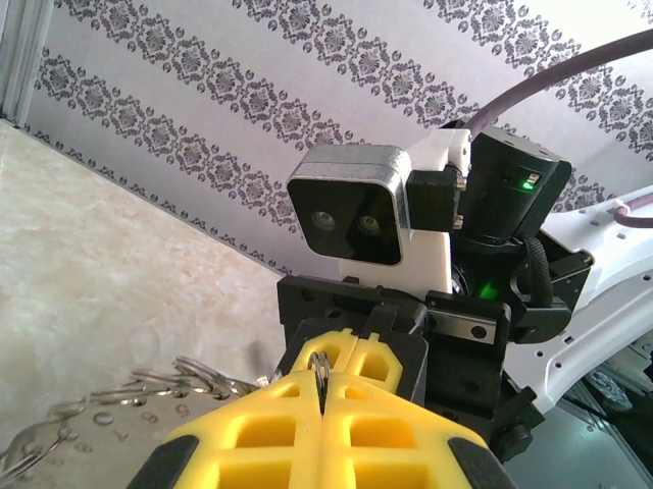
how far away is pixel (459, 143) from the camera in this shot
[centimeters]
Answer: Close to 14.9 centimeters.
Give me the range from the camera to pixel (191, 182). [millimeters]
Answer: It's roughly 693 millimeters from the lens.
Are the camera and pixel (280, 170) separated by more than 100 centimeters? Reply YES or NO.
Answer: NO
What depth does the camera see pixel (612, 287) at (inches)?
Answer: Estimated at 14.7 inches.
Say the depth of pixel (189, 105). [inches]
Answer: Approximately 25.3 inches.
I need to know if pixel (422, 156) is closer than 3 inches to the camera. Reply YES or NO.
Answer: NO
